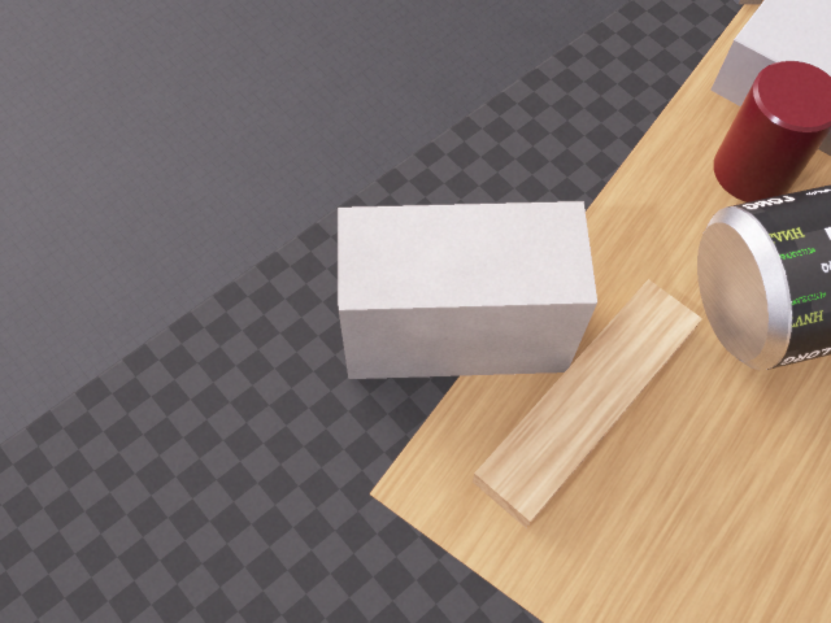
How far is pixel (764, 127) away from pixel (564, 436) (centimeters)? 12.2 cm
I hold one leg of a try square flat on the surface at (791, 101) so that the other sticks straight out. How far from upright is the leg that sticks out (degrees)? 0 degrees
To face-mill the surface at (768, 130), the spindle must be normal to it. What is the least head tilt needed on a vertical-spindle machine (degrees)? 90 degrees
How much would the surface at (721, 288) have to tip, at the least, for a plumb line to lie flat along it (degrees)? 0 degrees
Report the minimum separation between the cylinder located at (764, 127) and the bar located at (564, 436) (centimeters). 5.4 cm
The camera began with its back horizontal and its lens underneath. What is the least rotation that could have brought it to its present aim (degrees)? 26 degrees
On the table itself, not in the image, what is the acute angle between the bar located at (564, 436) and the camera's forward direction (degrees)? 40 degrees
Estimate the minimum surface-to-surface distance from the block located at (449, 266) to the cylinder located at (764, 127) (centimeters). 7.5 cm
